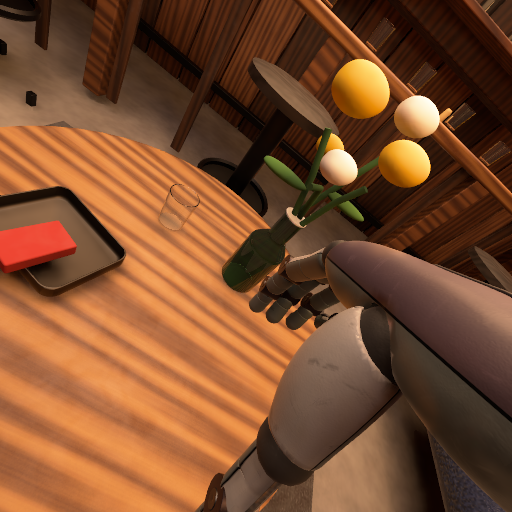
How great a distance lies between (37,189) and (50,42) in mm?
1886

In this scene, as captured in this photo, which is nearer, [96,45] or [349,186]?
[96,45]

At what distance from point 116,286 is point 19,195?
8.23 inches

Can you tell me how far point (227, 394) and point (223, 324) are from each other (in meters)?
0.13

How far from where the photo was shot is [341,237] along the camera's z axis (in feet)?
8.01

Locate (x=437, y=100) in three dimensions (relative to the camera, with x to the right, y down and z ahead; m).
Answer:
(1.355, -1.161, 2.028)

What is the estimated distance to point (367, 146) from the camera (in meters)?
1.36

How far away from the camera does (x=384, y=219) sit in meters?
2.66

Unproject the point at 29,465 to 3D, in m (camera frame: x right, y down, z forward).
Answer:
(-0.247, 0.228, 0.296)

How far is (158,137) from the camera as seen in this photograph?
171.0cm

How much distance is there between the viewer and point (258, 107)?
7.711ft

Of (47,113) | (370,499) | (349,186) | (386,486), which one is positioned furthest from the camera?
(349,186)

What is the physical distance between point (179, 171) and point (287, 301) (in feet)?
2.16

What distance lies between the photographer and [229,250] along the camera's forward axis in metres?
0.69

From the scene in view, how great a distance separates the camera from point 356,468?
44.43 inches

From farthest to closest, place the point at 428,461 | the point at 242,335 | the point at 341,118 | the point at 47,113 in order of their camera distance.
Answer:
the point at 341,118, the point at 428,461, the point at 47,113, the point at 242,335

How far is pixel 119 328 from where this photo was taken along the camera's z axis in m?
0.43

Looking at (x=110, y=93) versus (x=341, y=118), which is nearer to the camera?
(x=110, y=93)

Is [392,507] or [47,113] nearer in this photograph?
[392,507]

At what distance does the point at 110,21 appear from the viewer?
128.0 cm

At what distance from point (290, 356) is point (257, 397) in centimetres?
13.2

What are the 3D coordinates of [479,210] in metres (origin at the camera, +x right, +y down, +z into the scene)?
(1.980, -0.403, 2.406)

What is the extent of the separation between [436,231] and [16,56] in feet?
10.84
